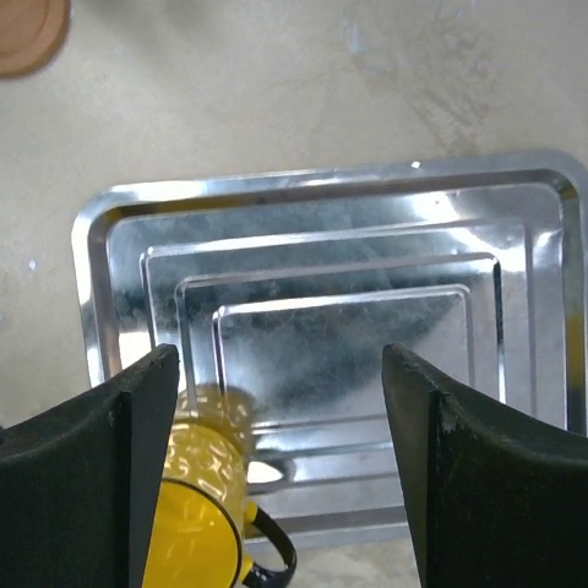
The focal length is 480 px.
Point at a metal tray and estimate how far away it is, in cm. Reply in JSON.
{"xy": [279, 278], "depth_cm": 32.8}
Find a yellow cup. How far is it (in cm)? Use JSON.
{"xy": [206, 508], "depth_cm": 25.3}
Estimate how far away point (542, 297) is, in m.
0.33
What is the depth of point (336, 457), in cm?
34.3
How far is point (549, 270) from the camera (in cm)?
33.2
